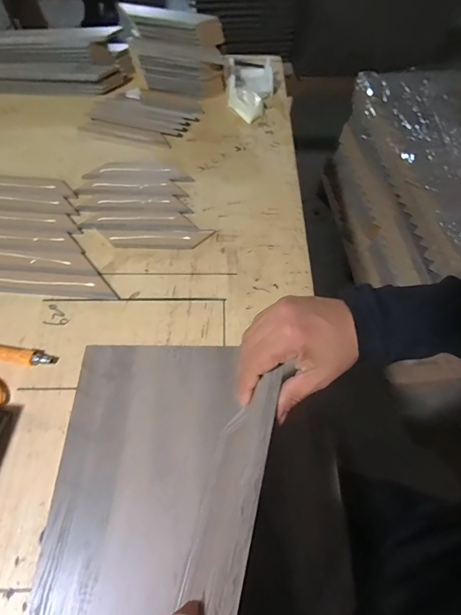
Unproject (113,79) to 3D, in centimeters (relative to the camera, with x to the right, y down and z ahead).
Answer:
(-28.8, -56.0, 83.9)

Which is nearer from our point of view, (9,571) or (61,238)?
(9,571)

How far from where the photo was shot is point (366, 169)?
4.388 feet

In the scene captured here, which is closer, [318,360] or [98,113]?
[318,360]

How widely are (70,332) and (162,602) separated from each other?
383 millimetres

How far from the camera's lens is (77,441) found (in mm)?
469

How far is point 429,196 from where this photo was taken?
1.002m

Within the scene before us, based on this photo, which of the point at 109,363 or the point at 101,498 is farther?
the point at 109,363

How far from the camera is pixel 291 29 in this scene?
6.011 feet

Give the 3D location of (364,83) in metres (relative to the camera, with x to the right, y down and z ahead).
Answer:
(0.486, -0.811, 1.239)

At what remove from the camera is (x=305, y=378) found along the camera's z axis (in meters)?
0.279

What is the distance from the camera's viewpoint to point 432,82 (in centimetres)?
129.2

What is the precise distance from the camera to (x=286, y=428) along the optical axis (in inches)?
18.49

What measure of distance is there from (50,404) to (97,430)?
0.088 m

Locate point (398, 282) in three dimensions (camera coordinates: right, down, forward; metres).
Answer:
(0.596, -0.088, 1.215)

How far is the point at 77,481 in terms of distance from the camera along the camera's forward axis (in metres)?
0.446

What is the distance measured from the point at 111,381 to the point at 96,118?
2.055 feet

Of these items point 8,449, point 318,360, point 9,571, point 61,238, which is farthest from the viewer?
point 61,238

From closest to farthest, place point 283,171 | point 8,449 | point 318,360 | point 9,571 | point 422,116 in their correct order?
1. point 318,360
2. point 9,571
3. point 8,449
4. point 283,171
5. point 422,116

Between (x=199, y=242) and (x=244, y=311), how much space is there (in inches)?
6.51

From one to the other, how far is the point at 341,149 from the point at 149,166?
109.9cm

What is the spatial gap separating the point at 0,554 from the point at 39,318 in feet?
1.049

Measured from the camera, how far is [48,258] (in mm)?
608
